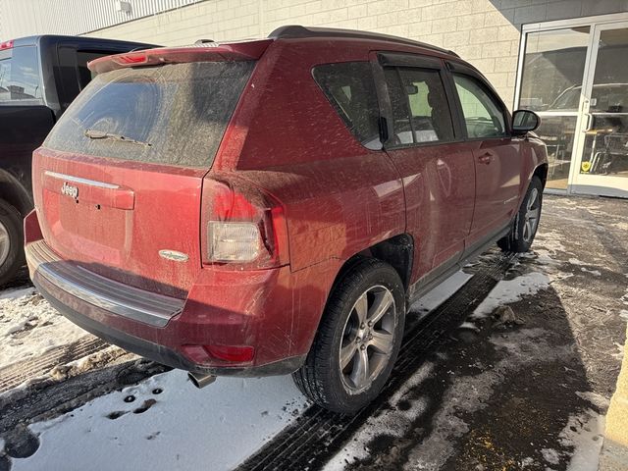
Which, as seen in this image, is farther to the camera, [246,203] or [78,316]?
[78,316]

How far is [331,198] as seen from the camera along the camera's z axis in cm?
190

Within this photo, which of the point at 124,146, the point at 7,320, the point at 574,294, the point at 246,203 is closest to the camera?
the point at 246,203

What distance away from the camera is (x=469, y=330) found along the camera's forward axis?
319 cm

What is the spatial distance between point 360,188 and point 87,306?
135cm

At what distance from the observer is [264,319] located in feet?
5.63

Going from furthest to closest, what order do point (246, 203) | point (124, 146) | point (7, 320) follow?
1. point (7, 320)
2. point (124, 146)
3. point (246, 203)

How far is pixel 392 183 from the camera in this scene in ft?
7.37

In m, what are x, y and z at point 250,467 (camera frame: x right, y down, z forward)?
(-0.28, 1.03, 1.96)

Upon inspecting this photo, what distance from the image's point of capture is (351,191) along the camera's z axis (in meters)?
2.01

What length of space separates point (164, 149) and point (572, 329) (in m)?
3.07

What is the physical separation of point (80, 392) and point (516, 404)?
239 cm

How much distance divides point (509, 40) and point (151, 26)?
11.9 metres

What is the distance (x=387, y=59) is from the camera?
2.50m

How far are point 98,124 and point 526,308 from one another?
329 centimetres

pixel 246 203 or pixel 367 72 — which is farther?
pixel 367 72

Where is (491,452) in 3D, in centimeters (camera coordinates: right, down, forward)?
(83, 102, 208)

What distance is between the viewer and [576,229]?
5.88 m

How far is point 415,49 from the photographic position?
9.22 feet

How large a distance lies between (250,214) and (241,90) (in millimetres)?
552

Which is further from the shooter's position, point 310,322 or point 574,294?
point 574,294

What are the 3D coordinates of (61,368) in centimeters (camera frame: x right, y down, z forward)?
(-151, 79, 265)

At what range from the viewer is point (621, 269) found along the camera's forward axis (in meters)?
4.44
